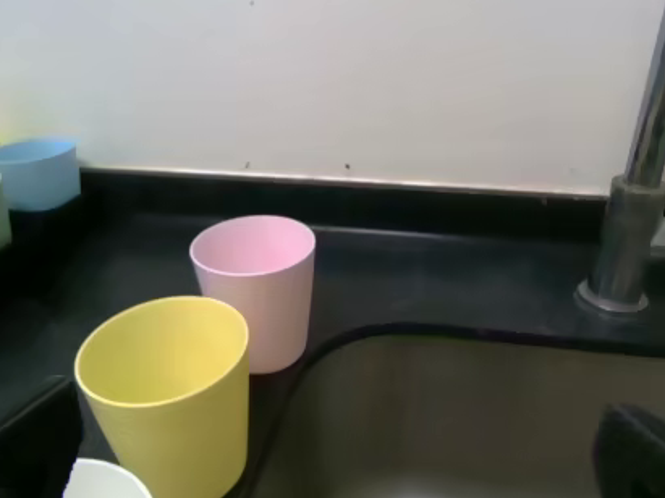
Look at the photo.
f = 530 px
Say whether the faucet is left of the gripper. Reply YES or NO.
NO

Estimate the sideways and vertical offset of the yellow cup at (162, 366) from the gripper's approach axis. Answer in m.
left: 0.093 meters and down: 0.118 meters

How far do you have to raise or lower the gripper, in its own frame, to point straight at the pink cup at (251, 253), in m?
down: 0.103 meters

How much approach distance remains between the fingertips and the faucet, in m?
~0.239 meters

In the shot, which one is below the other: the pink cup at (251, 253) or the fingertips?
the fingertips

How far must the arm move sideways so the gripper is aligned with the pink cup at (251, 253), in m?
left: 0.060 meters

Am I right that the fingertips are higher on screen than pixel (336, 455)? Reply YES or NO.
YES

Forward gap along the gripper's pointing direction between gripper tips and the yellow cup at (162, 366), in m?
~0.133 meters

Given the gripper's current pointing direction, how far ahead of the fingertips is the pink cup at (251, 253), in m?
~0.225 meters

